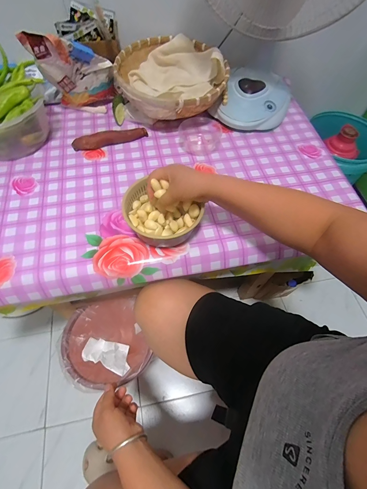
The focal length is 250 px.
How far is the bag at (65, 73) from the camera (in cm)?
64.0
